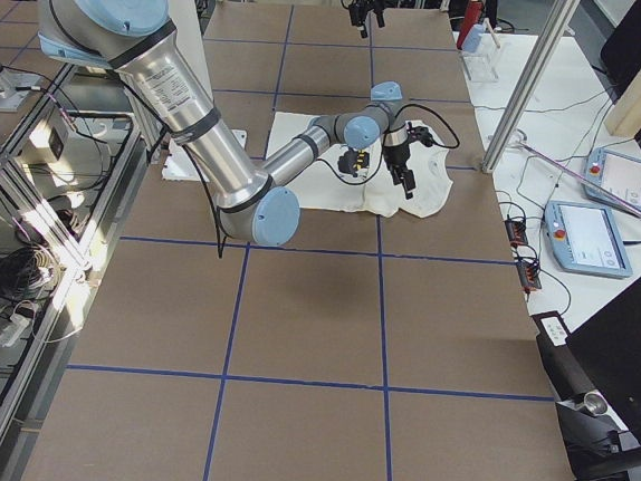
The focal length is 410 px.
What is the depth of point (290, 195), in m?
0.79
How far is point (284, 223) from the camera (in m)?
0.80
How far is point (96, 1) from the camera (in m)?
0.52
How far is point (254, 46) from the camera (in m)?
1.94
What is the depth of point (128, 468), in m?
0.90
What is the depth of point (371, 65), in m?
1.85
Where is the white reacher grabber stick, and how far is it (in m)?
(518, 137), 1.709 m
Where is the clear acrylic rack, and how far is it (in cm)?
(480, 53), 191.7 cm
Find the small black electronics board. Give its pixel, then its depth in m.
(516, 229), 1.373 m
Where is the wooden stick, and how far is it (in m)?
(486, 20), 1.936 m
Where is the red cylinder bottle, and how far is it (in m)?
(472, 17), 1.972 m
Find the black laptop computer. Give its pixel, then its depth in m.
(618, 350), 0.870 m
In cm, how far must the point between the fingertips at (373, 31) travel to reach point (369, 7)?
7.3
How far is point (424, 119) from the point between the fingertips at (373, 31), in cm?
43.5
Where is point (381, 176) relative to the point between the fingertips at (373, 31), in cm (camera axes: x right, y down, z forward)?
4.4, 44.3, 9.8
